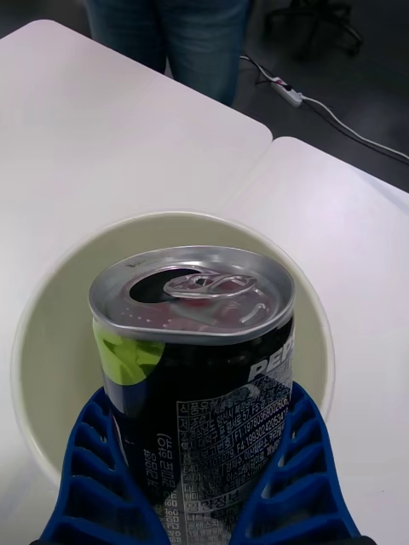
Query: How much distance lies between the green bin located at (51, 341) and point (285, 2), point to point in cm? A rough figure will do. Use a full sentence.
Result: Taking depth into account, the green bin located at (51, 341) and point (285, 2) are 311cm apart.
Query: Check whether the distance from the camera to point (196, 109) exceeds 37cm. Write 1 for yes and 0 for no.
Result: 1
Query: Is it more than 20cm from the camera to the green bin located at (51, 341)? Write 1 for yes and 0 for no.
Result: 1
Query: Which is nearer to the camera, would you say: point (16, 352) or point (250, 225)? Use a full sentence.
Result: For point (16, 352) versus point (250, 225), closer to the camera is point (16, 352).
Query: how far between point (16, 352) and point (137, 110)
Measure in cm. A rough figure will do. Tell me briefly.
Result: Going straight from point (16, 352) to point (137, 110) covers 56cm.
